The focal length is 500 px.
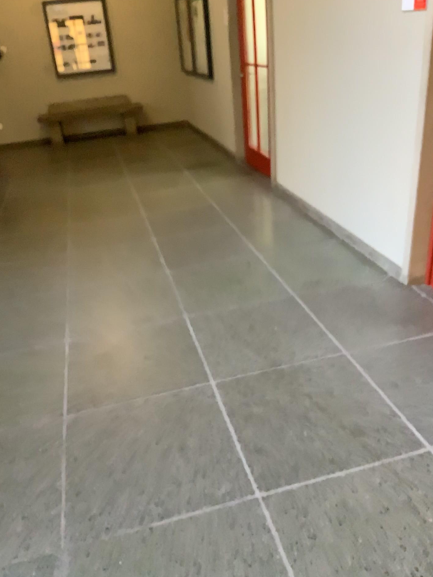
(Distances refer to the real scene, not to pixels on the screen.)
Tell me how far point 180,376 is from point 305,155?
2573 millimetres

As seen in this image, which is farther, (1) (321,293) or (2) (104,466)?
(1) (321,293)

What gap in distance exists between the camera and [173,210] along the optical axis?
4770 mm

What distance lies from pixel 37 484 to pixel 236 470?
30.2 inches

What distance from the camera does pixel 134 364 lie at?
258 centimetres

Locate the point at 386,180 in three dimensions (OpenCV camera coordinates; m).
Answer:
(1.05, -0.67, 3.08)

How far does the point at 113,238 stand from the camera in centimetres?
426

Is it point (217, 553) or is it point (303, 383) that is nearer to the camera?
point (217, 553)

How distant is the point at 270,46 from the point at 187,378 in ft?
11.7

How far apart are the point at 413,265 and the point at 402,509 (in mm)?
1666

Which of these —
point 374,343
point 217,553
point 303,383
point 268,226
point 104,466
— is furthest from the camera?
point 268,226

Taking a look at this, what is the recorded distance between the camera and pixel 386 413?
2103 mm

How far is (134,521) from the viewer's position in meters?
1.74

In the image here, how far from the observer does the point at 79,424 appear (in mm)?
2201

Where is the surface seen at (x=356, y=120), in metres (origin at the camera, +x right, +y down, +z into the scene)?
(0.93, -1.12, 3.31)

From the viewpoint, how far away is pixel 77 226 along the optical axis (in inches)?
181

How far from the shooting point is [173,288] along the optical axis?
10.9 feet

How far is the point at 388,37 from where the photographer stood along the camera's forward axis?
2804mm

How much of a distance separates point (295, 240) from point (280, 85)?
1.67 metres

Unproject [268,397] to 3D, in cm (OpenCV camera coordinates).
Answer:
(24, 50, 226)

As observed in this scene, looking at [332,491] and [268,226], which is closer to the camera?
[332,491]

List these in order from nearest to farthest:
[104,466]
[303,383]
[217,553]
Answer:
[217,553] < [104,466] < [303,383]

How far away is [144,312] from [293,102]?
2450mm
